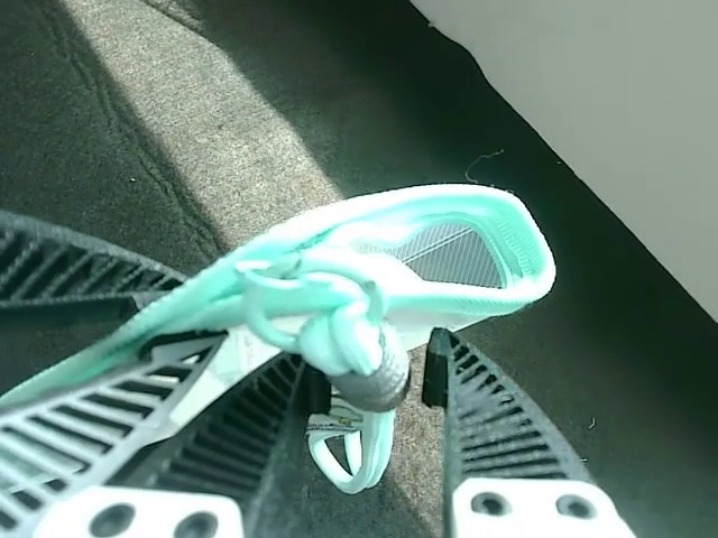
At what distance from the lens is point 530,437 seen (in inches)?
3.74

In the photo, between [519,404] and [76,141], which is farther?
[76,141]

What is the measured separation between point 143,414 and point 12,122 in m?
0.323

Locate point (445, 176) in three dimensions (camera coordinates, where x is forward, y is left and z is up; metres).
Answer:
(0.400, -0.059, 0.074)

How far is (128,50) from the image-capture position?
362 millimetres

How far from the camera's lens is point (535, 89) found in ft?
1.254

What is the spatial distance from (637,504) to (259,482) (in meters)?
0.339

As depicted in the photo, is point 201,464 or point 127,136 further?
point 127,136

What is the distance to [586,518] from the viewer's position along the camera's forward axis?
0.079m

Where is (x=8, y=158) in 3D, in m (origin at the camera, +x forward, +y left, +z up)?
(0.319, 0.229, 0.070)

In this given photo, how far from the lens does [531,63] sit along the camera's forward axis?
37.3 cm

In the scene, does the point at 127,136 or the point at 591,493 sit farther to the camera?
the point at 127,136

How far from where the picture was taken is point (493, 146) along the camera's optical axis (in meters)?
0.426

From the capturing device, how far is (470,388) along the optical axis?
0.109m

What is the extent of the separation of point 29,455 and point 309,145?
31.5 centimetres

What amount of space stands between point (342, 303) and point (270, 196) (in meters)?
0.257

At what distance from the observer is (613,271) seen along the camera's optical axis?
0.408 metres
